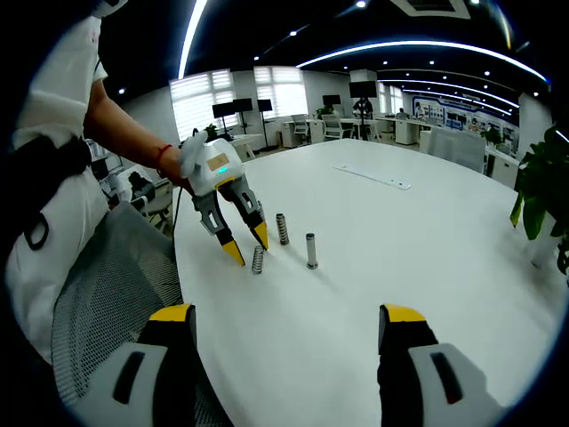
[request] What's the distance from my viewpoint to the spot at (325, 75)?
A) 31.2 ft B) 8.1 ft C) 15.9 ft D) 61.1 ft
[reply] C)
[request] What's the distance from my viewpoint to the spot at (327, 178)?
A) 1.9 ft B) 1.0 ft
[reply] A)
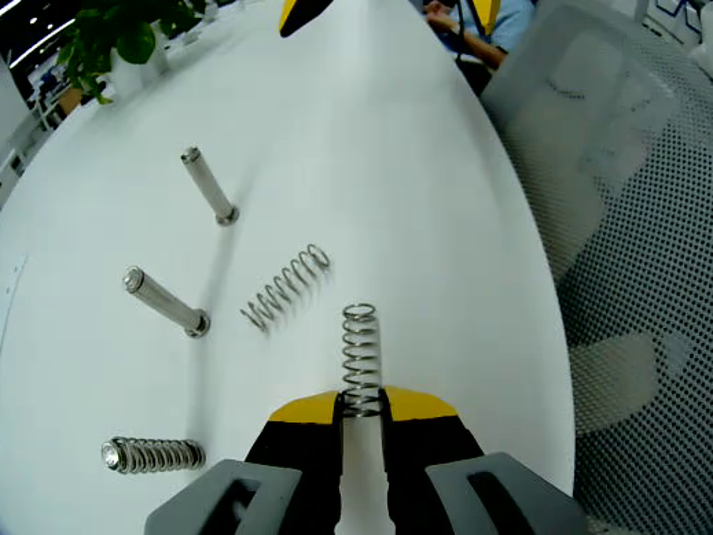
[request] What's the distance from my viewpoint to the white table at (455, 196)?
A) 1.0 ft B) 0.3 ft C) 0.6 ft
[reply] C)
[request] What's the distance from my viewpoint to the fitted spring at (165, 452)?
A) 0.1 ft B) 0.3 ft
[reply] B)
